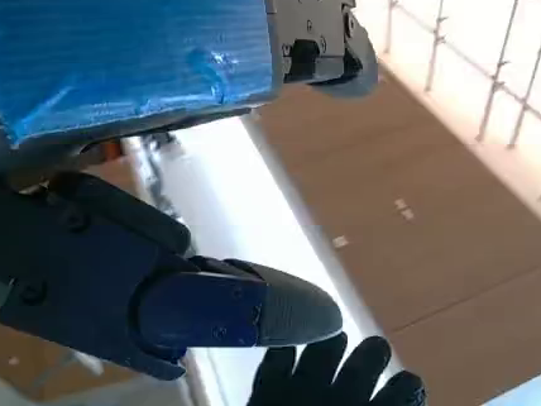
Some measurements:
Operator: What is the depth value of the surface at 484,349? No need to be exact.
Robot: ~6 ft
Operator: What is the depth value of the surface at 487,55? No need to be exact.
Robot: ~10 ft
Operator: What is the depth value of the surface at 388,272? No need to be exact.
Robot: ~7 ft
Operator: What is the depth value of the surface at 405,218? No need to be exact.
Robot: ~8 ft
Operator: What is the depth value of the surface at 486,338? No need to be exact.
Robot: ~6 ft
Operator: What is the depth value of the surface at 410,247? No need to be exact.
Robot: ~7 ft
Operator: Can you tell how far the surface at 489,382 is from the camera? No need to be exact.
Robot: ~6 ft
